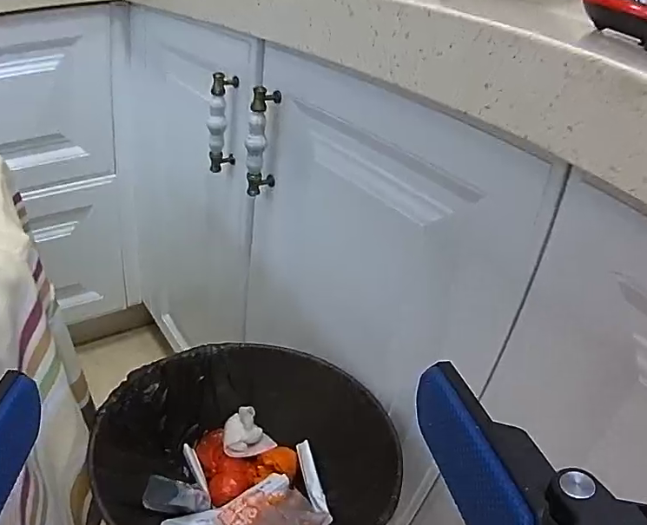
> When you look at this photo, can you tell me which of the two, the surface at (6, 347) or the surface at (313, 109), is positioned farther away from the camera that took it? Answer in a sentence.
Between the surface at (6, 347) and the surface at (313, 109), the more distant from the lens is the surface at (313, 109).
> Estimate the camera's range to the surface at (184, 176). Answer in a sentence.
The estimated depth of the surface at (184, 176) from the camera is 73.3 cm.
> Tell me if the surface at (472, 154) is nearer to the camera than 60 cm.
yes
> the surface at (104, 387) or the surface at (578, 344) nearer to camera
Answer in a sentence.
In the depth comparison of the surface at (104, 387) and the surface at (578, 344), the closer one is the surface at (578, 344).
